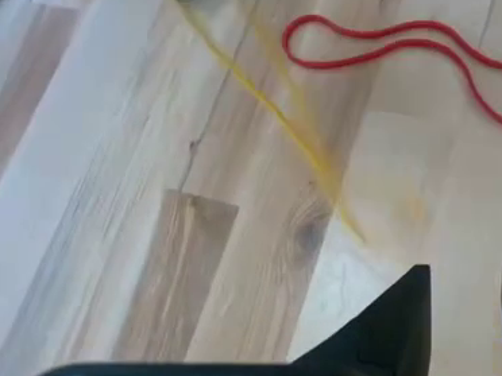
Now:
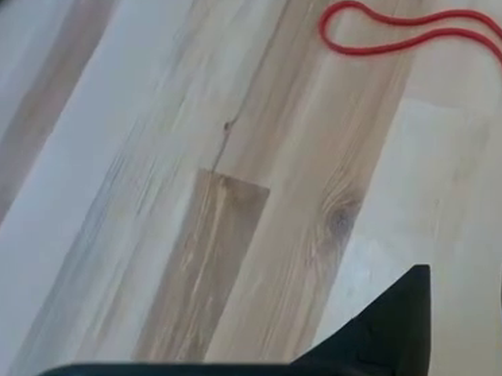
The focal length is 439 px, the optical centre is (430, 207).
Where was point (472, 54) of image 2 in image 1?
[435, 64]
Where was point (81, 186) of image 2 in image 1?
[45, 212]
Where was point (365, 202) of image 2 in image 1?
[333, 216]
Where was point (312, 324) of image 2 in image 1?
[285, 341]
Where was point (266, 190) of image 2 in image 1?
[235, 208]
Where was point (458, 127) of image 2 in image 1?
[423, 137]
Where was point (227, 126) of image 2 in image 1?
[192, 145]
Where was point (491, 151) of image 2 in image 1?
[457, 159]
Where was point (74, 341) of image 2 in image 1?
[42, 371]
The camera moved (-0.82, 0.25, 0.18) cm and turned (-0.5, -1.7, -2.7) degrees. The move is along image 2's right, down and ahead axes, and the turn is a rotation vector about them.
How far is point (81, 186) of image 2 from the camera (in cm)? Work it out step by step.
In image 1: (45, 212)
Lens distortion: too large to triangulate
Estimated depth ≈ 21.6 cm
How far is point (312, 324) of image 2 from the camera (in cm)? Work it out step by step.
In image 1: (285, 341)
Lens distortion: small
With the camera's turn undone = (285, 341) rotated by (0.5, 1.7, 2.7) degrees = (294, 329)
Parallax in x = 294 - 312 = -18 px
Pixels from centre = 294 - 430 = -136 px
Depth = (focal length × move right - pixels from centre × move ahead) / parallax = (439 × (-0.82) - (-136) × 0.18) / (-18) = (-359.98 - (-24.48)) / (-18) = -335.5 / (-18) = 18.6 cm
